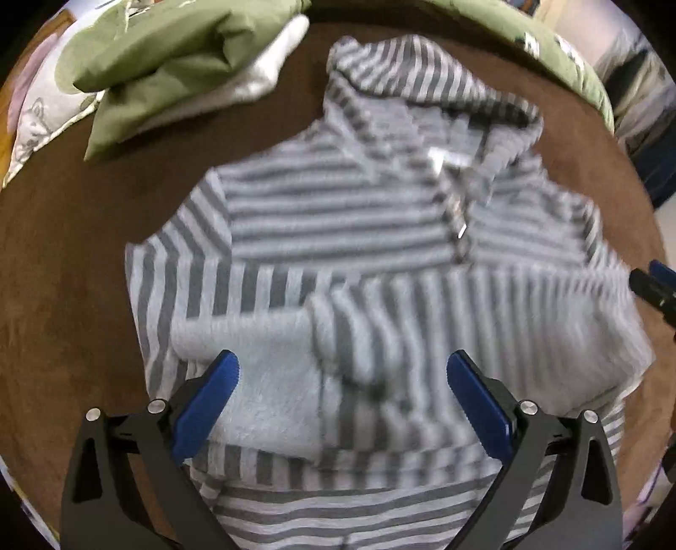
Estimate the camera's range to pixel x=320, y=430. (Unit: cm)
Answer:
13.0
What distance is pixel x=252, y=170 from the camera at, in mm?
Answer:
177
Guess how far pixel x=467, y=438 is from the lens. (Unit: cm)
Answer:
13.0
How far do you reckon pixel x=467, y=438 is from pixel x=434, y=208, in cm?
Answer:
16.0
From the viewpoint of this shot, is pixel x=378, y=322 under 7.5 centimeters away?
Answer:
No
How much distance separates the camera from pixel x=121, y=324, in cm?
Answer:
15.3
